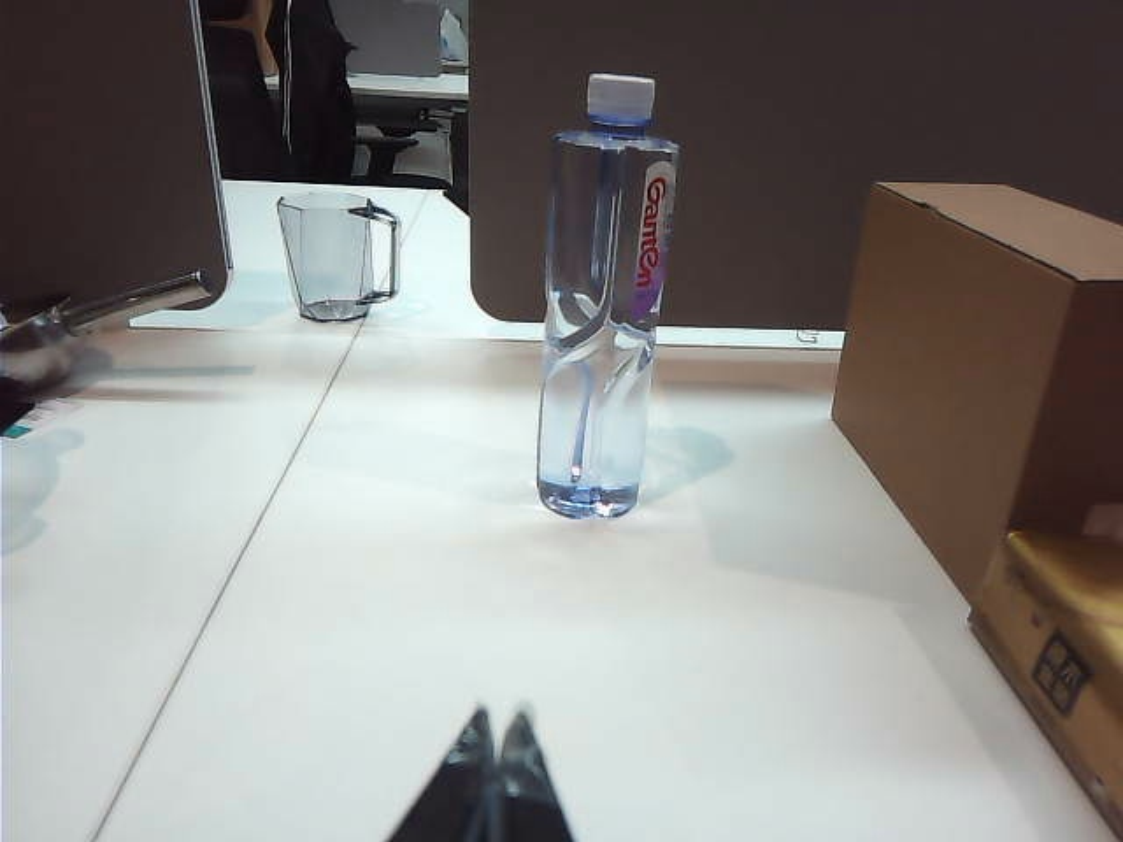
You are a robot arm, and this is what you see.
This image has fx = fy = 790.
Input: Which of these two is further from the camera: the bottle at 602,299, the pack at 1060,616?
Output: the bottle
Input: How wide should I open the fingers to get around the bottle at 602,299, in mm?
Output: approximately 61 mm
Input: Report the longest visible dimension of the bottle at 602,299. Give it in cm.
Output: approximately 23.5 cm
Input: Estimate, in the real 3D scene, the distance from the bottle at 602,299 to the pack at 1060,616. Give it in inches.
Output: approximately 9.7 in
